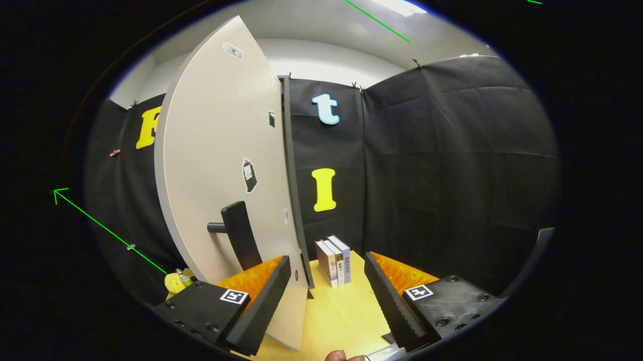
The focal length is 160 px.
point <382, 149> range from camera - 102.6 cm
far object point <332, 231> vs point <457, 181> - Point <332, 231>
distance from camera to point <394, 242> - 101.3 cm
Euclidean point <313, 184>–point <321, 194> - 9.1 cm
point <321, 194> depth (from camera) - 104.0 cm
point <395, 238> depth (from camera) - 100.5 cm
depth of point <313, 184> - 100.9 cm
